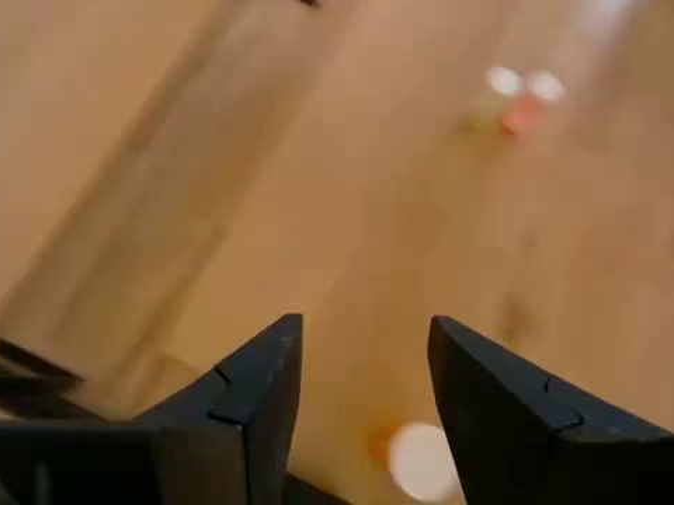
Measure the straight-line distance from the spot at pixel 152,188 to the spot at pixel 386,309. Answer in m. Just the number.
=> 0.215
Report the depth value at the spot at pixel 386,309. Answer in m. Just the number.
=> 0.377
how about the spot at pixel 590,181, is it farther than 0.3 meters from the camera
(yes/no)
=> Yes.
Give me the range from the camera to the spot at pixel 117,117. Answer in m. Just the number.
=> 0.223
